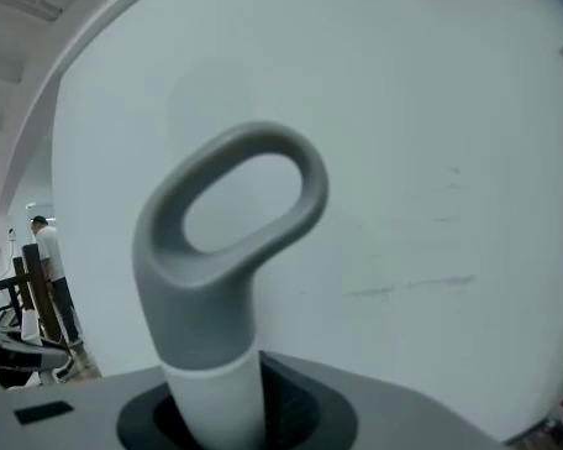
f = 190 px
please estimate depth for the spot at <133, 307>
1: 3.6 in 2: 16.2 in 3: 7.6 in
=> 2
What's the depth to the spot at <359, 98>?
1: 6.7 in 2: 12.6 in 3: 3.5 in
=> 2
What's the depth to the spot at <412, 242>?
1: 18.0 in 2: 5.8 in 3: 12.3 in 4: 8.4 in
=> 3
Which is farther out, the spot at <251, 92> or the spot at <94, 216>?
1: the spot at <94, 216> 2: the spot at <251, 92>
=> 1
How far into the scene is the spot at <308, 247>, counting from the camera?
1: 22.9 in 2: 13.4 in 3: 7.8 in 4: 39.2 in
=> 2
